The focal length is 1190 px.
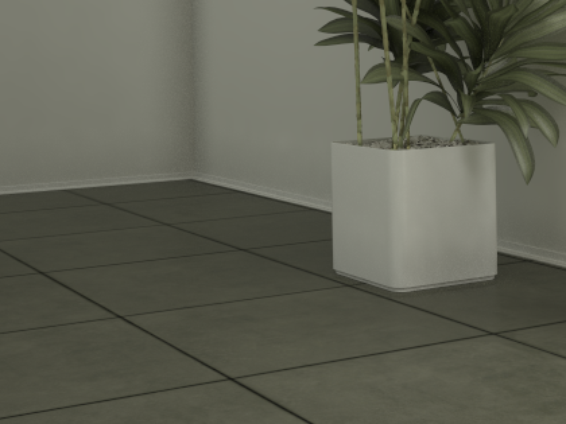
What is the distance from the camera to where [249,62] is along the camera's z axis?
4874 millimetres

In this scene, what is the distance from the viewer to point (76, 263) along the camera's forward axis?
3465mm

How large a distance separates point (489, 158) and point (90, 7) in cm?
259

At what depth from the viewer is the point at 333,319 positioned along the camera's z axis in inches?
107

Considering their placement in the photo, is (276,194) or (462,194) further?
(276,194)

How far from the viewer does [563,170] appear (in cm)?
326

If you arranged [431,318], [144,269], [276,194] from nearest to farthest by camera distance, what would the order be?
[431,318]
[144,269]
[276,194]

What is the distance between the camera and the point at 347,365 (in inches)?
92.8

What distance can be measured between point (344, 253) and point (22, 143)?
7.55 ft

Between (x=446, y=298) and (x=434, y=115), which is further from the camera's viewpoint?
(x=434, y=115)

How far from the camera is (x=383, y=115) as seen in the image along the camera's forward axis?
158 inches

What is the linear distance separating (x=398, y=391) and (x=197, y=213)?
89.2 inches

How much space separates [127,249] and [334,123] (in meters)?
1.02

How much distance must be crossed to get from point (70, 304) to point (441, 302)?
891 mm

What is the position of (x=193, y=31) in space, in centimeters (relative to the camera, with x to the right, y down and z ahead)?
(-41, -82, 535)

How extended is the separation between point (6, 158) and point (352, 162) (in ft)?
7.75

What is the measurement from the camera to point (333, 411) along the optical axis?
2.08m

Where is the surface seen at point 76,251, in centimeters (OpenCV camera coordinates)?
(-63, 12, 366)

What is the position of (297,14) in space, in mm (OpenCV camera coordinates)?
(54, -753, 4488)

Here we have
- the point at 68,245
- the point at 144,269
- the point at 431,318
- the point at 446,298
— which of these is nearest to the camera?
the point at 431,318

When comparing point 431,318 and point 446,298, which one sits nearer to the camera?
point 431,318

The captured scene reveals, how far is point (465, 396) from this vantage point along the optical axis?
7.05ft

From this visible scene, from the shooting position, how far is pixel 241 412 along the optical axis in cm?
209
